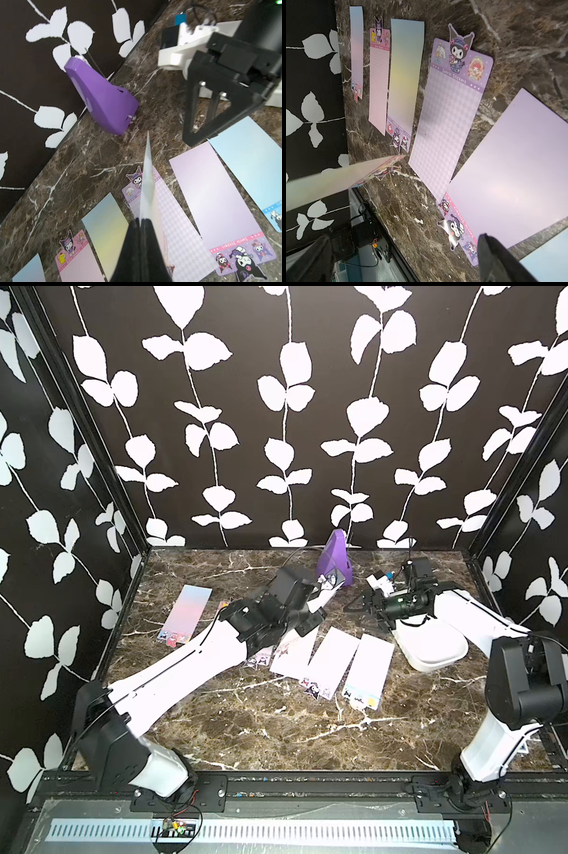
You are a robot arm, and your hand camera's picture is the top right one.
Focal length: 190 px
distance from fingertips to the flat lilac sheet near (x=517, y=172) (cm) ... 14.8
